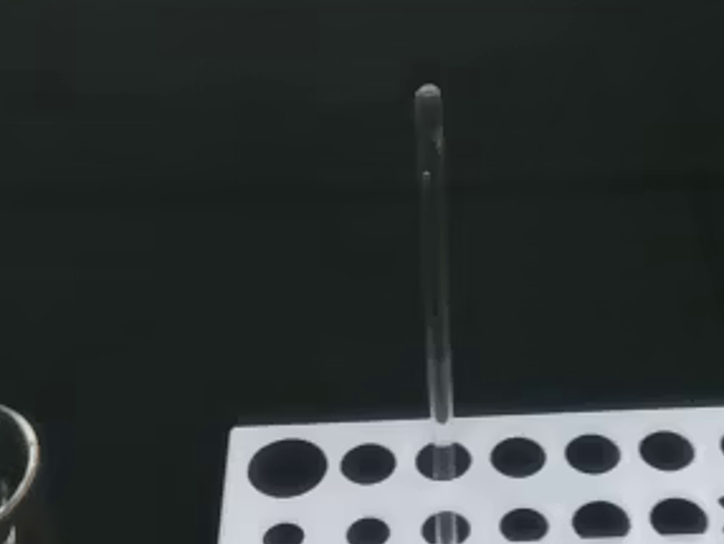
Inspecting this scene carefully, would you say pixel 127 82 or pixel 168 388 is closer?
pixel 168 388

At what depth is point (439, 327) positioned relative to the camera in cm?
55.9

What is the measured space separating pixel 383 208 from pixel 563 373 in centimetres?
15.2

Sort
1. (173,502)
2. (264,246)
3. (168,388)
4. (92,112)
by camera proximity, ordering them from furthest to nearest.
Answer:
1. (92,112)
2. (264,246)
3. (168,388)
4. (173,502)

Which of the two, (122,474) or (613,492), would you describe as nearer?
(613,492)

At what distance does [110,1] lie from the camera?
99.5 centimetres

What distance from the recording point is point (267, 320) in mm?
776

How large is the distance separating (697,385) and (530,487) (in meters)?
0.179

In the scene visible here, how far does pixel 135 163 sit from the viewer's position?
87.3 centimetres

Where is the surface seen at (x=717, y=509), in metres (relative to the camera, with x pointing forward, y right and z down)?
(0.564, 0.130, 0.087)

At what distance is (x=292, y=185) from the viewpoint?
0.852 meters

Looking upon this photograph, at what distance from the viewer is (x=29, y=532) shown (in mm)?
599

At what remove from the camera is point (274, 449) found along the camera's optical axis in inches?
24.00

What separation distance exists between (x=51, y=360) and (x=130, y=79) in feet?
0.755

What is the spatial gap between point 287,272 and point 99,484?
0.504 ft

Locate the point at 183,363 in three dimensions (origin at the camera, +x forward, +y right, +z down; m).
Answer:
(0.758, -0.085, 0.044)

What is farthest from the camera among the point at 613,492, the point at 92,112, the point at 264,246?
the point at 92,112

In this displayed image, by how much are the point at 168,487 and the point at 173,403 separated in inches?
1.92

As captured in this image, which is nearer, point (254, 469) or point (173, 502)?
point (254, 469)

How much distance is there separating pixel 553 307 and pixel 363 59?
240 mm

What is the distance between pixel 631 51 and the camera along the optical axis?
36.65 inches

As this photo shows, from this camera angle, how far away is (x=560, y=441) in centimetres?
59.4

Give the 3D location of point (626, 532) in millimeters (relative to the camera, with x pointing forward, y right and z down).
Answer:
(573, 98, 97)
